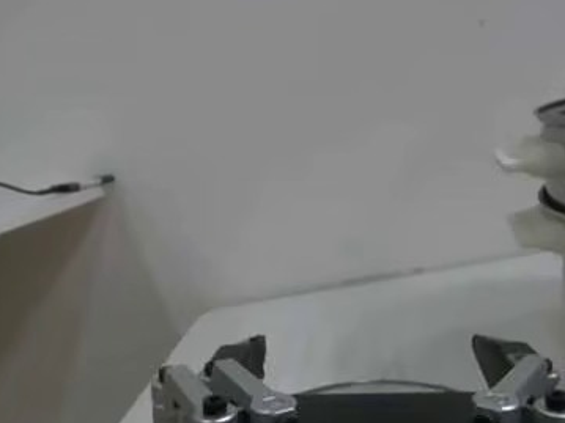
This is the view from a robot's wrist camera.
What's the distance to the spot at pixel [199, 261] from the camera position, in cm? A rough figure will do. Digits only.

77

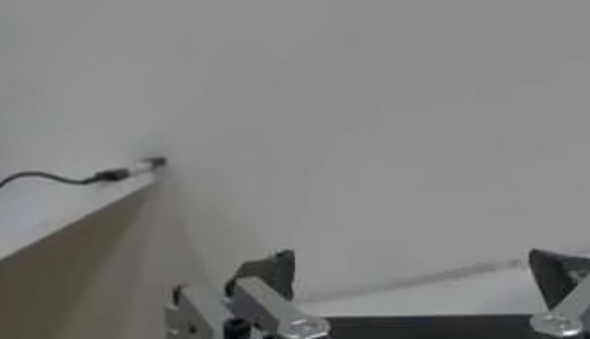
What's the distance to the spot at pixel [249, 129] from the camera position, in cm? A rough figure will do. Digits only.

73

